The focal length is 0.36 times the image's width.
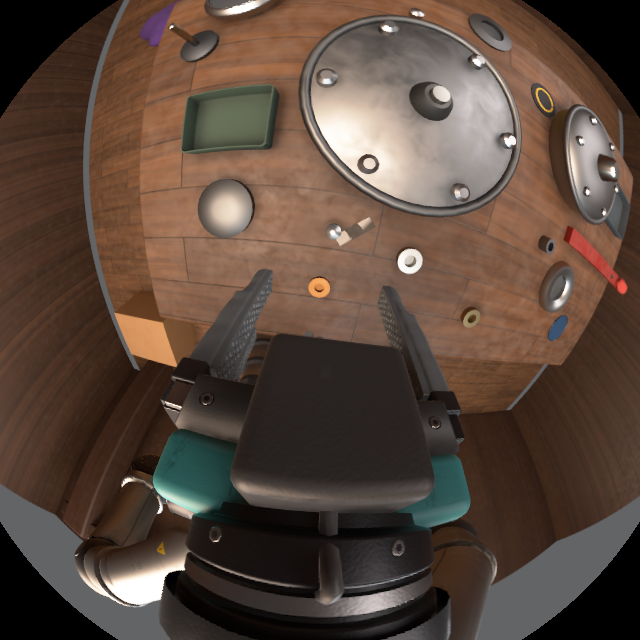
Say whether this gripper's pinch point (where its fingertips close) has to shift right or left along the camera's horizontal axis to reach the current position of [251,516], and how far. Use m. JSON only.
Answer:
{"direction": "left", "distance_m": 0.018}

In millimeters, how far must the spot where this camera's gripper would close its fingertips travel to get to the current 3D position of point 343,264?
329

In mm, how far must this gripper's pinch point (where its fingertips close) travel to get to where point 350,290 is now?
355

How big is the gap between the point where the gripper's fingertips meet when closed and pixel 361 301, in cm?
37.3

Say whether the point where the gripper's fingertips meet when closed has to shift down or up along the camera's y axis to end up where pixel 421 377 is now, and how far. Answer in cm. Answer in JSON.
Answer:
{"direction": "down", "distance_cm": 4.9}

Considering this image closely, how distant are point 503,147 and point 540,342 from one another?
705 millimetres

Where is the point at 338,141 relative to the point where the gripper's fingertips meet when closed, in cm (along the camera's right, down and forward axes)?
(2.7, -28.1, 13.9)

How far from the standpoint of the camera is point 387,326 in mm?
141

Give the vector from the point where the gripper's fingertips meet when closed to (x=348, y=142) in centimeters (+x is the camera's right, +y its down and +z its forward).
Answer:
(4.4, -27.8, 13.8)

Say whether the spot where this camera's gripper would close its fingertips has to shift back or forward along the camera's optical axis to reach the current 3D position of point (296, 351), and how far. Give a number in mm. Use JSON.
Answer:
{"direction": "back", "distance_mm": 120}

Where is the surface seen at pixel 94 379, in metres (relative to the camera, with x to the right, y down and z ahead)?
(-2.067, 0.545, 1.305)

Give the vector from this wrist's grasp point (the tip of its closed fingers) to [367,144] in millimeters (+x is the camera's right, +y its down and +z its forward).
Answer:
(76, -274, 135)

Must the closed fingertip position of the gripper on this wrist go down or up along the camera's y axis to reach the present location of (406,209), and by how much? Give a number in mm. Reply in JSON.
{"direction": "up", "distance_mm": 176}

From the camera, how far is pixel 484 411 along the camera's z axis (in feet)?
6.69

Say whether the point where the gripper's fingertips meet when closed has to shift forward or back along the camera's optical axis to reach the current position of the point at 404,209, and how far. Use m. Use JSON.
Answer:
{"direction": "forward", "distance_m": 0.193}

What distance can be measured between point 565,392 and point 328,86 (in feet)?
9.74

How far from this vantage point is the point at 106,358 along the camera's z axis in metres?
1.48

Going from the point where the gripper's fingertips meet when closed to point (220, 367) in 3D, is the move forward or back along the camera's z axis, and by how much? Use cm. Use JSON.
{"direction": "back", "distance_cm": 8.5}

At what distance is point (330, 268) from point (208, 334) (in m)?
0.42

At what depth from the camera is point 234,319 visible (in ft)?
0.34
